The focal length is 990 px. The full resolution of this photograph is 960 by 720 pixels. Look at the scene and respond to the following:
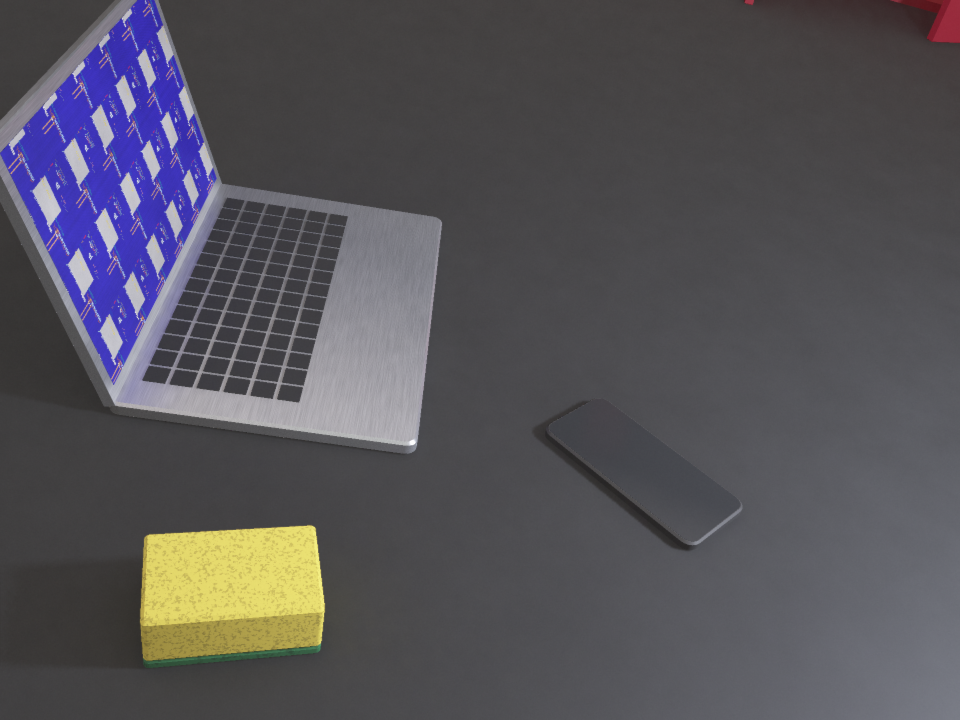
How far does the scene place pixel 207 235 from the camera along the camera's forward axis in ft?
2.803

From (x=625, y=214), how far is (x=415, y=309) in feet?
1.032

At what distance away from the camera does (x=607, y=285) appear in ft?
3.013

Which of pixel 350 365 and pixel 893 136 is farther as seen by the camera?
pixel 893 136

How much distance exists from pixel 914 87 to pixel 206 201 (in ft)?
3.657

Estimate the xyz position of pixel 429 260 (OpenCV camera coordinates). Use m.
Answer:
(-0.045, -0.089, 0.881)

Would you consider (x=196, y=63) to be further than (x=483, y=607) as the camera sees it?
Yes

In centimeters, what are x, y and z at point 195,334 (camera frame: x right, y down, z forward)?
(-21.5, -1.9, 74.7)

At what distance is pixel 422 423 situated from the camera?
730 mm

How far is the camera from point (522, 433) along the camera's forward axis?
0.740 metres

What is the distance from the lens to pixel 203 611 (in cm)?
52.7

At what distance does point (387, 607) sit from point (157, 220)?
37.1cm

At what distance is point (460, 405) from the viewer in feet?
2.470

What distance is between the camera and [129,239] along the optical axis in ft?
2.378

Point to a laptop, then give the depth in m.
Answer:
(209, 259), 0.826 m

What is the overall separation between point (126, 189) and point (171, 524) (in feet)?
0.858

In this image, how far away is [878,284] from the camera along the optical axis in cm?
100.3

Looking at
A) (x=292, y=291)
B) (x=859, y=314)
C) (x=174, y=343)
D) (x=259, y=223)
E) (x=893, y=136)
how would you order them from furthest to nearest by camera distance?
1. (x=893, y=136)
2. (x=859, y=314)
3. (x=259, y=223)
4. (x=292, y=291)
5. (x=174, y=343)
